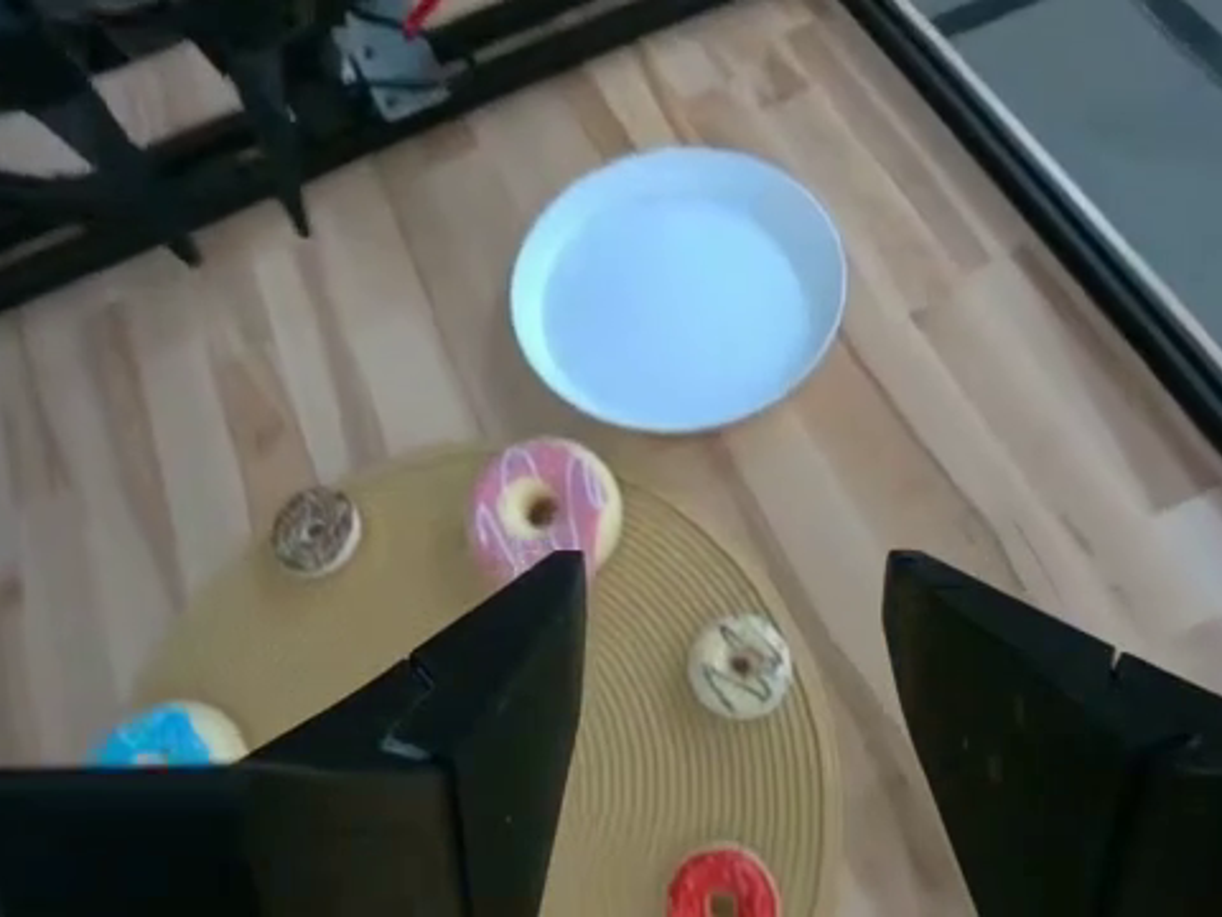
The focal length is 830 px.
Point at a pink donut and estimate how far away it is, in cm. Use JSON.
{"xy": [543, 492], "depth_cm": 44.0}
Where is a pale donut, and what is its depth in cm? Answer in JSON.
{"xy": [742, 650], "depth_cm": 40.3}
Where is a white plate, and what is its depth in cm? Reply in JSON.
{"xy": [681, 271], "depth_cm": 51.1}
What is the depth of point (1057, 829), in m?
0.069
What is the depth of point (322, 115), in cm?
55.2
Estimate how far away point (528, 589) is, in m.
0.092
